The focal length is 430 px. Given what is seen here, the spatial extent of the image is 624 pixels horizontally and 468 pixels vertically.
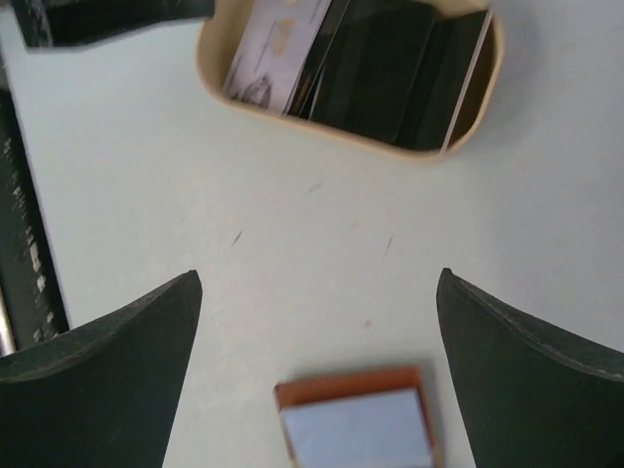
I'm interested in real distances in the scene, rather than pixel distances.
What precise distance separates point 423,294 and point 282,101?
0.533 ft

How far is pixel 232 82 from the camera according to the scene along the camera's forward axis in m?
0.302

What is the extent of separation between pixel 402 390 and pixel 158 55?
0.310 metres

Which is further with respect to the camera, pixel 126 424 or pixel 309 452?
pixel 309 452

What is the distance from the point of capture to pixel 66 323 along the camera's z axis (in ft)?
1.214

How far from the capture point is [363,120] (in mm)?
273

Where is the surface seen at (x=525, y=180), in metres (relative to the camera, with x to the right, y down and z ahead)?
(0.140, -0.035, 0.278)

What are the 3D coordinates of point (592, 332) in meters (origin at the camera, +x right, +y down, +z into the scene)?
(0.182, 0.064, 0.271)

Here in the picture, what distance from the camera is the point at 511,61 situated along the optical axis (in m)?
0.277

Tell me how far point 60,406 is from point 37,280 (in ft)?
1.178

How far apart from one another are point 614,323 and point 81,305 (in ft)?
1.310

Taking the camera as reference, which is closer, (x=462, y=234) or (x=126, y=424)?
(x=126, y=424)

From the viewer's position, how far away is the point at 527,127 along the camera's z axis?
0.907ft

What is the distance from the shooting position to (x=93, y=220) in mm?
358

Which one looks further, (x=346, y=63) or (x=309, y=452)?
(x=309, y=452)

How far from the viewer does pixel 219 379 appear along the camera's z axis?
0.335m

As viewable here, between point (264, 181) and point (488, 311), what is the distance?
237 mm

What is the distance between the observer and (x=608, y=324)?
26.9 cm

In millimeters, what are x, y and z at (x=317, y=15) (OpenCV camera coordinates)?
(4, -142, 277)

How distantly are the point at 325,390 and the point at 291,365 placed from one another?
3.5 centimetres

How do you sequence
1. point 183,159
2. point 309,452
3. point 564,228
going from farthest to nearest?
1. point 183,159
2. point 309,452
3. point 564,228

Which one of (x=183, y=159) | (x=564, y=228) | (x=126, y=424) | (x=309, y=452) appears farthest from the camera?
(x=183, y=159)

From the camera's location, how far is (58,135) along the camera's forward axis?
1.194 ft
